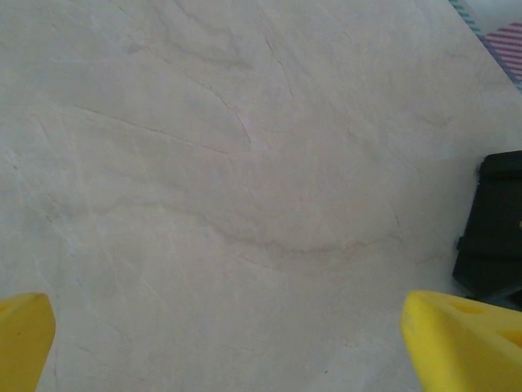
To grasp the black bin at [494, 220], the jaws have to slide right.
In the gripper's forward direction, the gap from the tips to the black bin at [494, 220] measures 21.7 cm.
